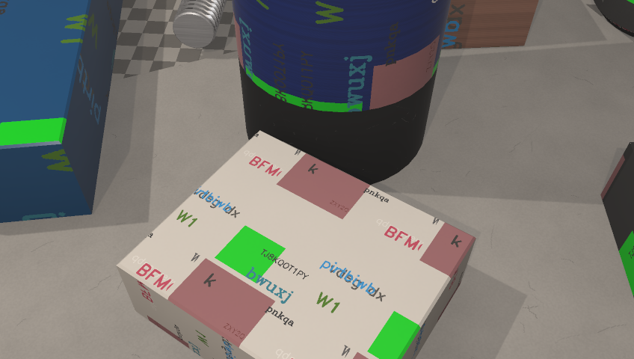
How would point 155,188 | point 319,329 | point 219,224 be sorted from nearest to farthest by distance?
1. point 319,329
2. point 219,224
3. point 155,188

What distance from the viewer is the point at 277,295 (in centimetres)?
17.2

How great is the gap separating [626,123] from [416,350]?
150 mm

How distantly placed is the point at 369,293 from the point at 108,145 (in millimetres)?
135

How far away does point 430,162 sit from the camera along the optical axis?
0.24 meters

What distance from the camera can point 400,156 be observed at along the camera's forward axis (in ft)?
0.77

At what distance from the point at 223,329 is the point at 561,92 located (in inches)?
7.55

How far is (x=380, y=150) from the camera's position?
22.4 cm

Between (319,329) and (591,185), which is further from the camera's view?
(591,185)

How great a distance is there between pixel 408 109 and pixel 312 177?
0.145 ft

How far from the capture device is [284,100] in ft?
0.68

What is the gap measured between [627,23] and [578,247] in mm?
138

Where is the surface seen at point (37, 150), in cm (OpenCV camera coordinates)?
(-9.1, -0.9, 19.8)

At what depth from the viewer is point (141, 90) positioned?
27.3 cm

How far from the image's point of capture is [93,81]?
24.5cm

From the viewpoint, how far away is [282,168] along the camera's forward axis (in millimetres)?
204

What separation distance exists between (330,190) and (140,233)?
0.07 metres

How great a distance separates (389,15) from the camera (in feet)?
0.59

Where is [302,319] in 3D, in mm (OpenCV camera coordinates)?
(-4, 38, 167)

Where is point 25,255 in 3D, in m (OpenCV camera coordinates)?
(-0.102, 0.027, 0.214)

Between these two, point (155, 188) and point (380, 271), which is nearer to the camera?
point (380, 271)

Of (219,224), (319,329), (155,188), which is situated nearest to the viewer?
(319,329)

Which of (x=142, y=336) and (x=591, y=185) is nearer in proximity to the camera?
(x=142, y=336)
